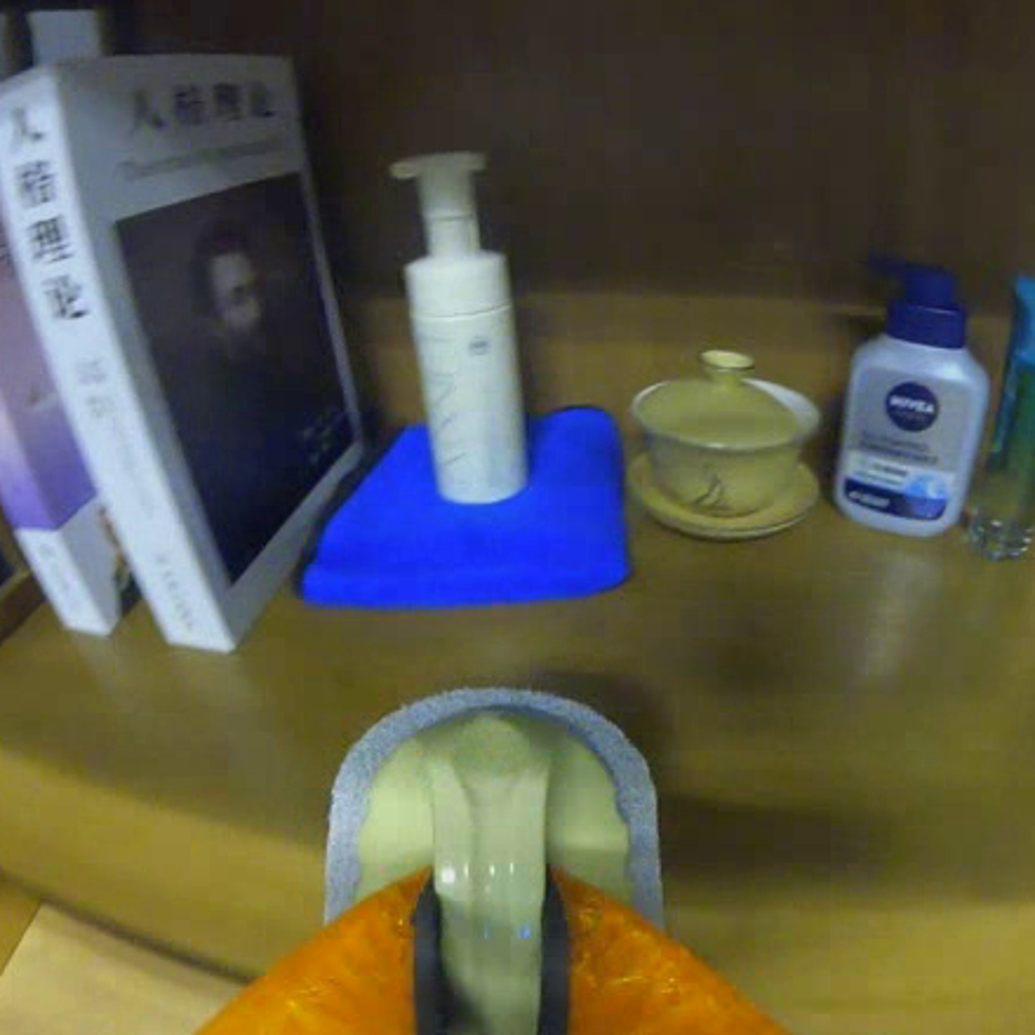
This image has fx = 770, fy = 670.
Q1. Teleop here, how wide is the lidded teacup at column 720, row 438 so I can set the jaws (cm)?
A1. 7.1 cm or so.

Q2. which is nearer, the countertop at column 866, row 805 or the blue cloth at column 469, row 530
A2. It looks like the countertop is nearer.

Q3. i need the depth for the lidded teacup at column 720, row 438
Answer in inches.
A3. 11.4 in or so.

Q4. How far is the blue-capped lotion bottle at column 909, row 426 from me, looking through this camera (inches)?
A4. It's 11.2 in away.

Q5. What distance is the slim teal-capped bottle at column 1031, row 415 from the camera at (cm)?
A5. It's roughly 25.1 cm from the lens.

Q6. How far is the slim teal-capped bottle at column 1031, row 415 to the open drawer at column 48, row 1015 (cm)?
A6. 52.3 cm

